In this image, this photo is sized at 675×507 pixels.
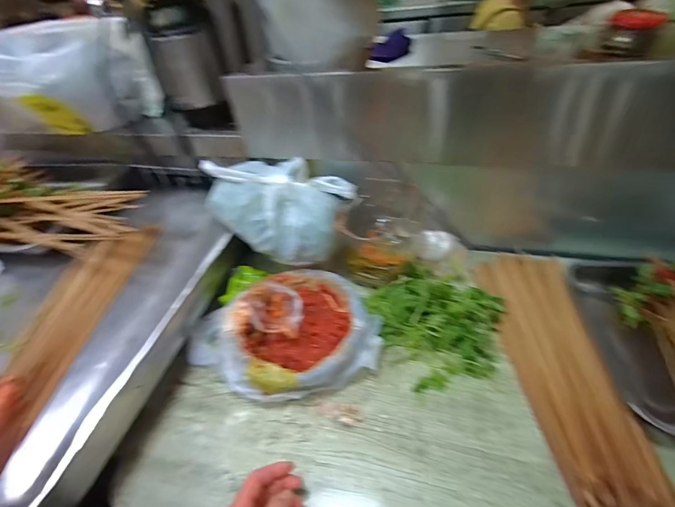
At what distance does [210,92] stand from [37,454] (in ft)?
2.013

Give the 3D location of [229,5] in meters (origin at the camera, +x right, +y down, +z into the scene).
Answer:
(-0.188, -0.433, 0.573)

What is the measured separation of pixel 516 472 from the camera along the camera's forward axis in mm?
412

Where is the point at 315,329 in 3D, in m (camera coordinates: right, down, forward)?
(-0.037, 0.129, 0.554)

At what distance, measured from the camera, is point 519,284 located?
0.610 meters

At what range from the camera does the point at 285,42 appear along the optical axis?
0.530 metres

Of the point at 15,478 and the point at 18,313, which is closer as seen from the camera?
the point at 15,478

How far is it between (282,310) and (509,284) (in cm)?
42.4

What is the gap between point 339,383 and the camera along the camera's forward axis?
492mm

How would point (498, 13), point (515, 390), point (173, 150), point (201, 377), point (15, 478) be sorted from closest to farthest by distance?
1. point (15, 478)
2. point (515, 390)
3. point (201, 377)
4. point (173, 150)
5. point (498, 13)

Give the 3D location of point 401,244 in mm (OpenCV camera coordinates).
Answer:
(120, -17, 615)

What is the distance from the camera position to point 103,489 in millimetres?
433

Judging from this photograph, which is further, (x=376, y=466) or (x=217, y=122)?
(x=217, y=122)

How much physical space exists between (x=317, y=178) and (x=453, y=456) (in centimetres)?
48.3

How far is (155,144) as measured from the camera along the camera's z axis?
695mm

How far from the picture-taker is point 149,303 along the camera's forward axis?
1.869 ft

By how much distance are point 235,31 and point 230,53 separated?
0.131 feet

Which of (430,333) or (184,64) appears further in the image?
(184,64)

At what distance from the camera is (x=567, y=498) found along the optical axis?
1.273 ft

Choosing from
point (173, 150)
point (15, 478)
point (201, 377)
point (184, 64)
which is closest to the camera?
point (15, 478)

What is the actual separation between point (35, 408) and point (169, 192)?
52.6 centimetres

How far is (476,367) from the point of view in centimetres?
50.2

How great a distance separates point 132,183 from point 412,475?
2.696ft
